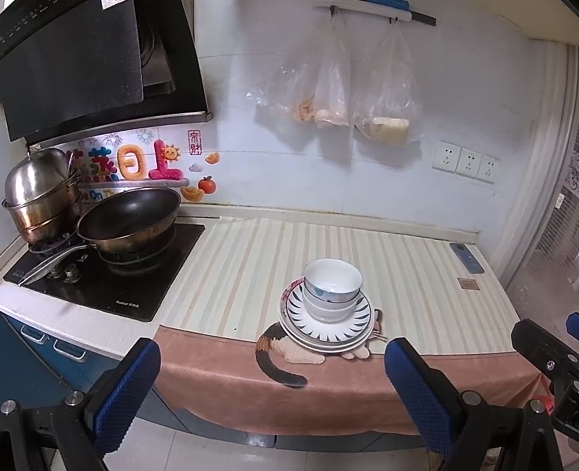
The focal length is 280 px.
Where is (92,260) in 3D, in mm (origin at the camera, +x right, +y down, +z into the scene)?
(-595, 63, 678)

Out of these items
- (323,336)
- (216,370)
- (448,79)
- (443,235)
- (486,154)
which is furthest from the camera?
(443,235)

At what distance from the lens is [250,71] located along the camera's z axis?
0.657m

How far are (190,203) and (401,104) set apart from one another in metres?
0.729

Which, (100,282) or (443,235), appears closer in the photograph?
(100,282)

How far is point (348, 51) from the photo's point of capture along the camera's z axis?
1.886 feet

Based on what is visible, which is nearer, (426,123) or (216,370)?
(216,370)

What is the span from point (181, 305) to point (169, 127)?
0.546 meters

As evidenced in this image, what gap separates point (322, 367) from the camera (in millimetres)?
480

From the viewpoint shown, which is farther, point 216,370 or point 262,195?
point 262,195

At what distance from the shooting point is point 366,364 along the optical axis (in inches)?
19.24

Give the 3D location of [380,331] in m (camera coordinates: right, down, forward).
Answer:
(0.205, 0.209, 0.560)

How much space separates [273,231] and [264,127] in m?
0.320

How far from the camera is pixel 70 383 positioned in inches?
28.70

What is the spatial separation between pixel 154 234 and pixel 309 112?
19.52 inches

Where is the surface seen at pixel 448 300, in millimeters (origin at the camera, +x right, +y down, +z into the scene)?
(440, 168, 647)

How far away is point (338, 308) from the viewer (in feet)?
1.639

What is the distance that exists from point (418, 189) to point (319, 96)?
44.1cm

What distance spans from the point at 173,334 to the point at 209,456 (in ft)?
2.616

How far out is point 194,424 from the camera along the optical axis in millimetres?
756

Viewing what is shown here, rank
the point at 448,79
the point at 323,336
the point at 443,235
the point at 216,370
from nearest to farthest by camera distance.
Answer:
the point at 216,370, the point at 323,336, the point at 448,79, the point at 443,235

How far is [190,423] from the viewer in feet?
2.443

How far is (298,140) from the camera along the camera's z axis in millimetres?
769
